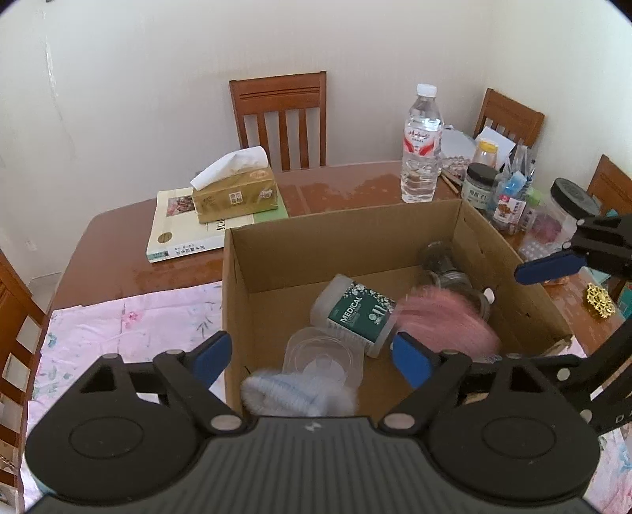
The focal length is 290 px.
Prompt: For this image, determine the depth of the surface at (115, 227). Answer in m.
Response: Roughly 0.495m

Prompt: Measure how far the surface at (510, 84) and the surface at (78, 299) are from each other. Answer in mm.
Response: Roughly 1713mm

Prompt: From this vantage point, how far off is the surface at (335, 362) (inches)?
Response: Roughly 10.2in

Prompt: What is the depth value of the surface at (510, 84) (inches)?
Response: Roughly 37.7in

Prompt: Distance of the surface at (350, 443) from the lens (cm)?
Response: Roughly 5.1cm

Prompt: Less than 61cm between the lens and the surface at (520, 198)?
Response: Yep

